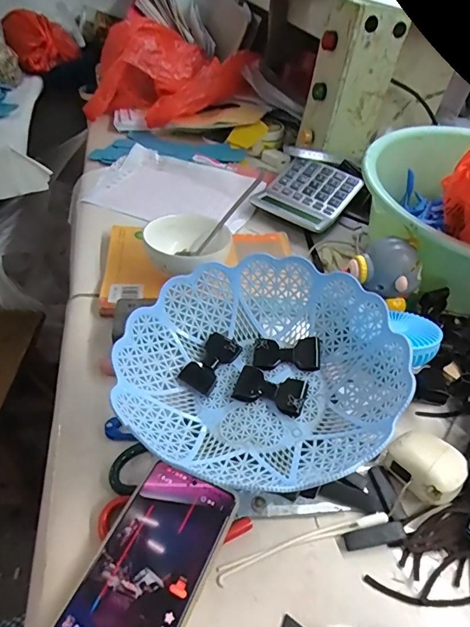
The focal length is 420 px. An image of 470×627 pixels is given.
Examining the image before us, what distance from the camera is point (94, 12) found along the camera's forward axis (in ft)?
3.765

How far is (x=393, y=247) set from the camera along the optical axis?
47.8 cm

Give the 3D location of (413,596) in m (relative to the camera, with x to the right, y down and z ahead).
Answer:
(0.131, 0.208, 0.312)

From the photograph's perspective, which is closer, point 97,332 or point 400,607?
point 400,607

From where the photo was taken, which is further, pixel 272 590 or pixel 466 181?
pixel 466 181

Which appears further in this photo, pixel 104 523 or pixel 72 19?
pixel 72 19

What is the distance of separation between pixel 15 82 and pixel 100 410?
3.052ft

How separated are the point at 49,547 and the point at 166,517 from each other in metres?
0.089

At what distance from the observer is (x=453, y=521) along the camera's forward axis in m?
0.349

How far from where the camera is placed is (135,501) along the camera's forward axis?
0.325m

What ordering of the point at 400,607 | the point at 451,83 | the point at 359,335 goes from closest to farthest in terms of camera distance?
1. the point at 400,607
2. the point at 359,335
3. the point at 451,83

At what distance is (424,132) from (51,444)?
0.632 meters

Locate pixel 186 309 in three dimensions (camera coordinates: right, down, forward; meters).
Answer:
(-0.050, -0.004, 0.440)

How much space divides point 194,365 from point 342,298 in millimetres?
160

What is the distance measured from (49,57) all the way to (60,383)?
0.973 metres

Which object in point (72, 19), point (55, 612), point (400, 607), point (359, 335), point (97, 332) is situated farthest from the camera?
point (72, 19)

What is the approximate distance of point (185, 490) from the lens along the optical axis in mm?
331

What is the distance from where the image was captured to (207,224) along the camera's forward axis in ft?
1.871

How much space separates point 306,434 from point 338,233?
0.419 meters

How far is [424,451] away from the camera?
0.362m

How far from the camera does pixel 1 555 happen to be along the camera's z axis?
898mm

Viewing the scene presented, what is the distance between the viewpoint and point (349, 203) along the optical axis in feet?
2.313

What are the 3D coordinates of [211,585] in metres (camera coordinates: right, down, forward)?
(-0.017, 0.196, 0.306)
